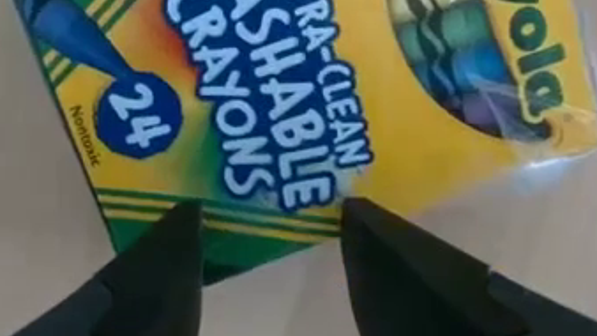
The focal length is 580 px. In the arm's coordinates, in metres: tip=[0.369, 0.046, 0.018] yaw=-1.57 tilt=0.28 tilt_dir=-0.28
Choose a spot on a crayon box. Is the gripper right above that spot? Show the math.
Crayon box: pixel (304, 43)
Going straight down, the gripper lands at: (271, 223)
Offset right in the image ≈ 0.006 m
Offset up in the image ≈ 0.035 m
Image right, in the arm's axes = (cos(yaw), sin(yaw)) = (cos(-1.57), sin(-1.57)) = (0.001, -1.000)
Image up, in the arm's axes = (-sin(yaw), cos(yaw)) = (1.000, 0.001)
Move = offset right * image right + offset up * image up = 0.006 * (0.001, -1.000) + 0.035 * (1.000, 0.001) = (0.035, -0.006) m
Goal = tip + move = (0.369, 0.046) + (0.035, -0.006) = (0.404, 0.040) m
Length of the move = sqrt(0.035^2 + (-0.006)^2) = 0.036 m
Lined up (within 0.02 m)? 0.036 >= 0.02, so no
